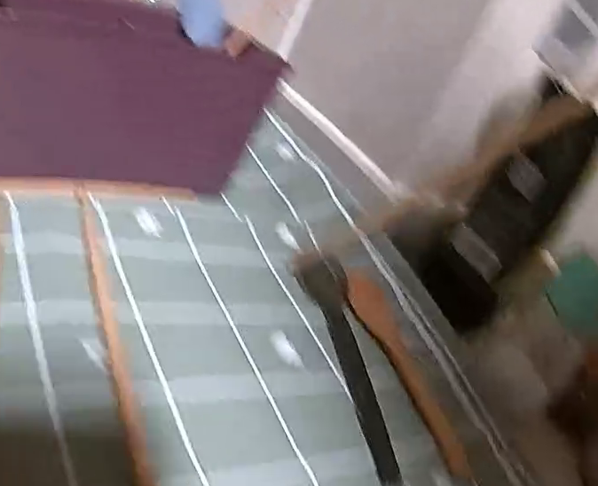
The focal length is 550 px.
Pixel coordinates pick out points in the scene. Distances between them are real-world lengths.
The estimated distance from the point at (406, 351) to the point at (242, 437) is 14.0 centimetres.
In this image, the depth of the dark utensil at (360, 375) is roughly 28.5 centimetres.
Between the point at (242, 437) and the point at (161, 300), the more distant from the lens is the point at (161, 300).
